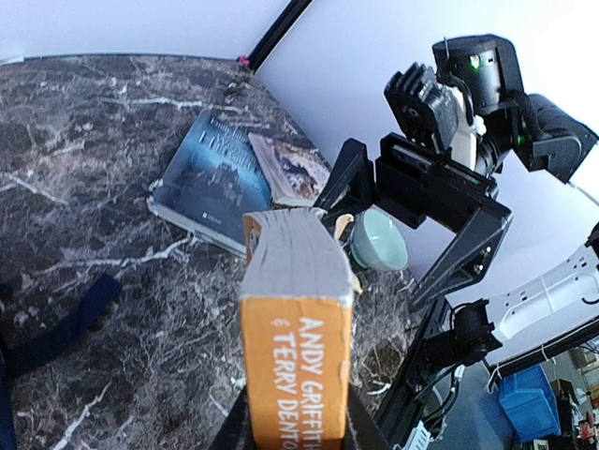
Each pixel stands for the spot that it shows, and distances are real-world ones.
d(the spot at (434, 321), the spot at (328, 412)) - 61.5 cm
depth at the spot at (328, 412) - 6.1 cm
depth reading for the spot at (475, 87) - 21.2 cm
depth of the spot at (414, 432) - 39.7 cm
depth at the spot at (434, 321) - 58.7 cm
